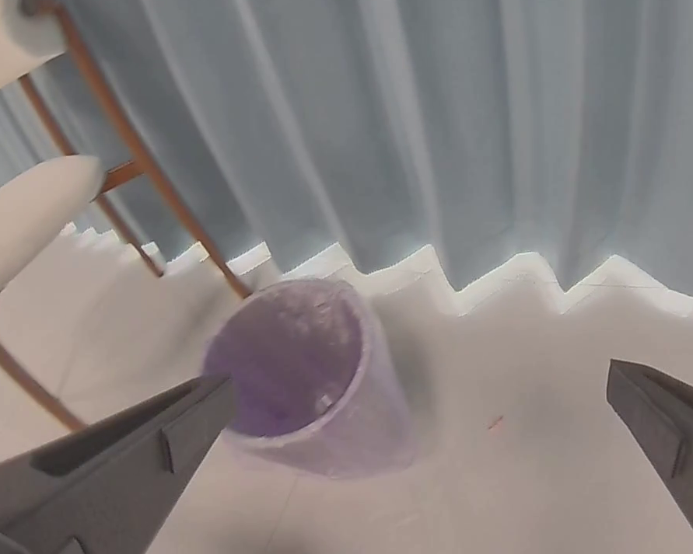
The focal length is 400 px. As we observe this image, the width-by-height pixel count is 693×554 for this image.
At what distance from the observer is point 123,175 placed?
66.3cm

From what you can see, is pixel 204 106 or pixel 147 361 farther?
pixel 147 361

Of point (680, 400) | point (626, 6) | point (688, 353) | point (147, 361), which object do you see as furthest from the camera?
point (147, 361)

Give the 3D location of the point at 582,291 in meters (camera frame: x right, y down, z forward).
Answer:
(0.432, 0.043, 0.673)

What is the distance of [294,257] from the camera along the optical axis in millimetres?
905

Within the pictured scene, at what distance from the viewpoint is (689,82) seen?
1.057ft

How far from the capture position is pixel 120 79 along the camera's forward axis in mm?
670

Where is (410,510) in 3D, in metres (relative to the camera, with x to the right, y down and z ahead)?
(0.077, 0.336, 0.545)

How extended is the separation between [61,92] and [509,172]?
93.7 centimetres

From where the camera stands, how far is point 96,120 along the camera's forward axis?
80.3 cm

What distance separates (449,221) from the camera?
0.628 meters

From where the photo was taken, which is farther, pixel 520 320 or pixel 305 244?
pixel 305 244

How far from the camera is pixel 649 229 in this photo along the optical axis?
1.700 feet

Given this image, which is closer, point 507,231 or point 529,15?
point 529,15

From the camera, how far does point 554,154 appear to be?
0.497 meters

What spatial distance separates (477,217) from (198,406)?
61.4cm

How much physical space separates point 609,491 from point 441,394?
292mm

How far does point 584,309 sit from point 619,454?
26.5 centimetres

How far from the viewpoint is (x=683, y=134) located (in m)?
0.371

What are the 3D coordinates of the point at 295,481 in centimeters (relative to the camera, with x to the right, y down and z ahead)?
(-8.6, 32.1, 62.4)

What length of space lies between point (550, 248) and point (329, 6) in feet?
1.776

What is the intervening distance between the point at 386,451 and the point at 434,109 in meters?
0.474

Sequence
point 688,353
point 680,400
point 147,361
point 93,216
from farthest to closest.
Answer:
point 93,216 > point 147,361 > point 688,353 > point 680,400
